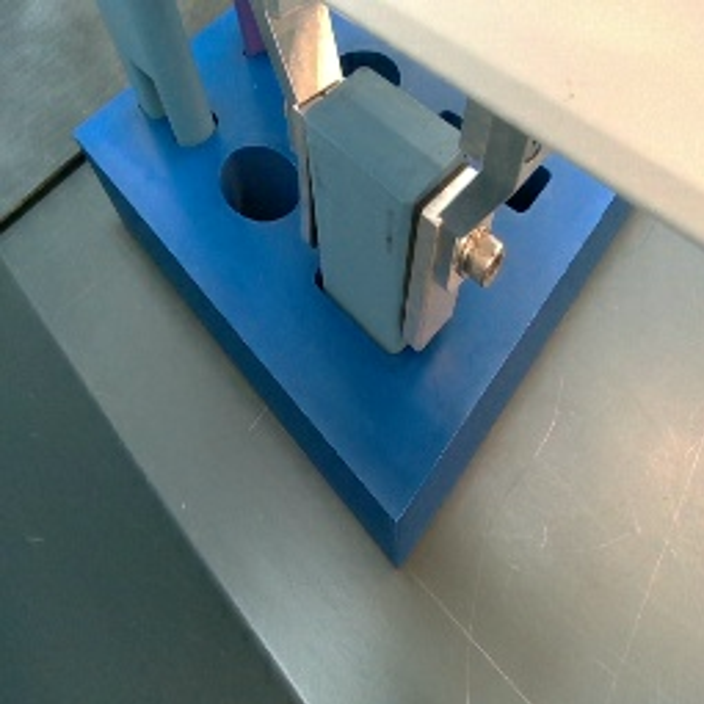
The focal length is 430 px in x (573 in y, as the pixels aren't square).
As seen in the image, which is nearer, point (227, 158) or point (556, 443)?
point (556, 443)

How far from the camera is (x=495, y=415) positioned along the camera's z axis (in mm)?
175

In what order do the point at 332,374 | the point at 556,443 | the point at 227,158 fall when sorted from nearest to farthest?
the point at 332,374 → the point at 556,443 → the point at 227,158

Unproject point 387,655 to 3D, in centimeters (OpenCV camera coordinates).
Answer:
(1.3, 8.2, 15.3)

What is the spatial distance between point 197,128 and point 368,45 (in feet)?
0.312

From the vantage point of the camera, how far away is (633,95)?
0.185ft

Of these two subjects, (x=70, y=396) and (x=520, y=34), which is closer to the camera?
(x=520, y=34)

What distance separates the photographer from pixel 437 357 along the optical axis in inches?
5.71

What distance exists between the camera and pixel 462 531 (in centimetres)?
16.9

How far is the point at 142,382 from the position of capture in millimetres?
214

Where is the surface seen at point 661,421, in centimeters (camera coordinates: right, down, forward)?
(12.9, 2.2, 18.0)

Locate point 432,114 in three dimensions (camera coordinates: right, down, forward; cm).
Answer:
(2.3, -5.2, 12.5)

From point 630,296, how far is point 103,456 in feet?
0.808

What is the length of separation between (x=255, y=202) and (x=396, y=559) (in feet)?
0.484

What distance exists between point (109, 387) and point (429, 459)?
0.168 metres

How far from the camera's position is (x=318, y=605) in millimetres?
162

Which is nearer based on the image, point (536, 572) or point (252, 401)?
point (536, 572)

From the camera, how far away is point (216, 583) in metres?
0.168

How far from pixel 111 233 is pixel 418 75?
7.62 inches

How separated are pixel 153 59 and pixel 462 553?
19.7cm

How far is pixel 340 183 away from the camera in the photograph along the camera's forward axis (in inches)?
5.01

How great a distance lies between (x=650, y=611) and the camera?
15.1 cm

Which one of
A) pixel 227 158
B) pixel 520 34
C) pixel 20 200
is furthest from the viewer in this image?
pixel 20 200
